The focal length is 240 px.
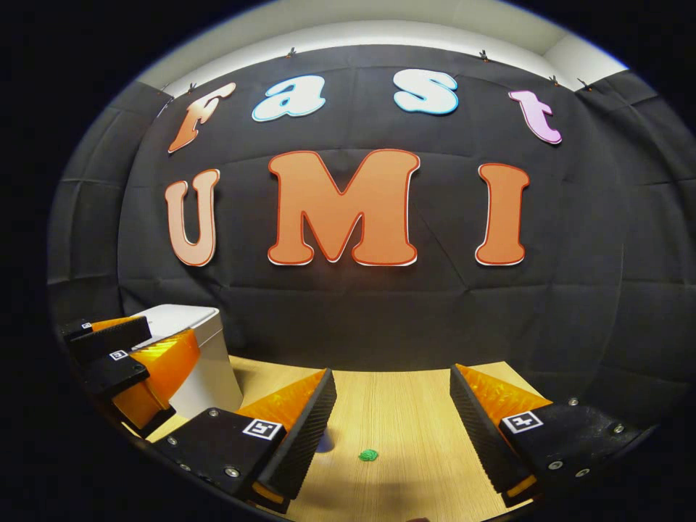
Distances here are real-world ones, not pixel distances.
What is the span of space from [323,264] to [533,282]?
22.33 inches

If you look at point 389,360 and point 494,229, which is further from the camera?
point 389,360

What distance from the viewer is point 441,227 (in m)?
0.50

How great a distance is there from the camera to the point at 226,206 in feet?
1.79

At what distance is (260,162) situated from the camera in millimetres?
519

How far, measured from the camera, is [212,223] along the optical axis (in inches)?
21.82

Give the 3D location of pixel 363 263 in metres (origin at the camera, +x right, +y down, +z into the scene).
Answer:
(0.035, 0.006, 0.527)

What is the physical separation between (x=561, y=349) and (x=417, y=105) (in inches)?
38.35

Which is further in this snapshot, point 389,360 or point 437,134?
point 389,360

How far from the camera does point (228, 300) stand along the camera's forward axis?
0.60 m

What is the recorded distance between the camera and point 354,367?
61.3cm

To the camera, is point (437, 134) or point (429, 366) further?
point (429, 366)

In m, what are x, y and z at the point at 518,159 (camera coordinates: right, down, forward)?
(0.445, -0.326, 0.452)

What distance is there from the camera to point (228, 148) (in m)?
0.53

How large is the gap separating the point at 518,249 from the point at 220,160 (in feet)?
2.81

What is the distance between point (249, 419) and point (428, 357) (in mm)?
615

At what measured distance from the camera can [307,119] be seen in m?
0.50
